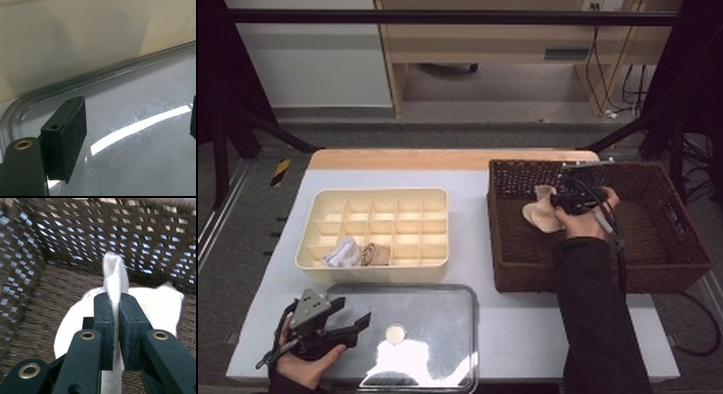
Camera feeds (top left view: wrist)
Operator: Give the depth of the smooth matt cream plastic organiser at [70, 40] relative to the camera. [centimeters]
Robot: Approximately 12 cm.
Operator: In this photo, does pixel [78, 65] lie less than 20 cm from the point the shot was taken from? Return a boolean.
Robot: True
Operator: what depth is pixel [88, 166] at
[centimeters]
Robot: Close to 12 cm.
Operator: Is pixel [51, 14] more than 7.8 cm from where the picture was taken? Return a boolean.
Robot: True
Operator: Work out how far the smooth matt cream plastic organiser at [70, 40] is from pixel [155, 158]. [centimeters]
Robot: The distance is about 10 cm.
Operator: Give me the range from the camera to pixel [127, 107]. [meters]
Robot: It's about 0.14 m away.
